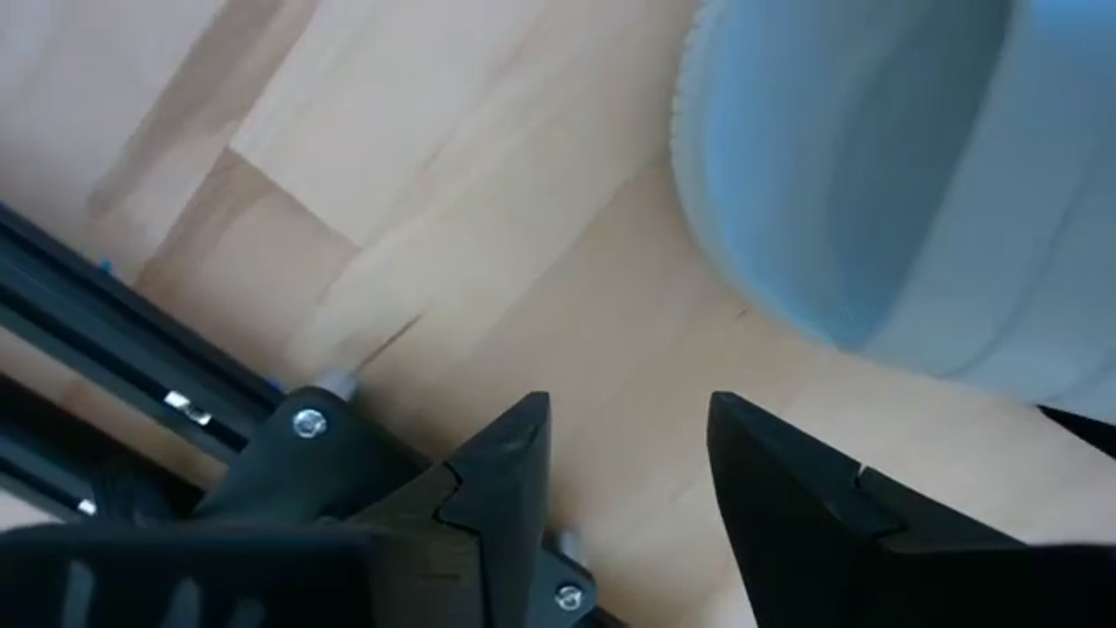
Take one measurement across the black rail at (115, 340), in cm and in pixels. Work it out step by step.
Actual span: about 2.7 cm
Endpoints: (90, 379), (142, 299)
Span in the image = sqrt((142 - 90)^2 + (379 - 299)^2) = 95 px
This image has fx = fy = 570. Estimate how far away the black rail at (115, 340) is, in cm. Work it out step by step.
Distance from the camera = focal length * actual span / span in the image = 570 * 2.7 / 95 = 16.2 cm
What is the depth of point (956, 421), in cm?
21.0
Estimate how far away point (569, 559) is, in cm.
19.3
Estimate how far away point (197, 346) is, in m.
0.17
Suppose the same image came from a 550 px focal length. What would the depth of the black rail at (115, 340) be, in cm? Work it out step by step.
Distance from the camera = focal length * actual span / span in the image = 550 * 2.7 / 95 = 15.6 cm
